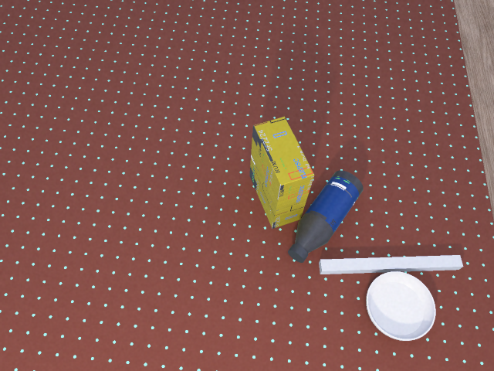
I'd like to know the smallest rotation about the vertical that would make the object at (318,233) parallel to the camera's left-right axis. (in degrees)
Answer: About 54 deg.
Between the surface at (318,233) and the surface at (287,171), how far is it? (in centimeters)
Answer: About 12.7 centimeters.
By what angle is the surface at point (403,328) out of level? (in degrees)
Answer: About 0 deg.
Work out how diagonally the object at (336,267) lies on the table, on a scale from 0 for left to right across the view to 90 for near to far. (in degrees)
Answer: About 3 deg.
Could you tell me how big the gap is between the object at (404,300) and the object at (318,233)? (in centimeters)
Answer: About 9.2 centimeters.
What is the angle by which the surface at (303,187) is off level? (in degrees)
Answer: About 90 deg.
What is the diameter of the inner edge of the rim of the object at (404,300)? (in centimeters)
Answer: About 10.2 centimeters.
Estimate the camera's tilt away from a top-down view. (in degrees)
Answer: About 29 deg.
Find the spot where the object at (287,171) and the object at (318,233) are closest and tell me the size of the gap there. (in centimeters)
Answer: About 0.4 centimeters.
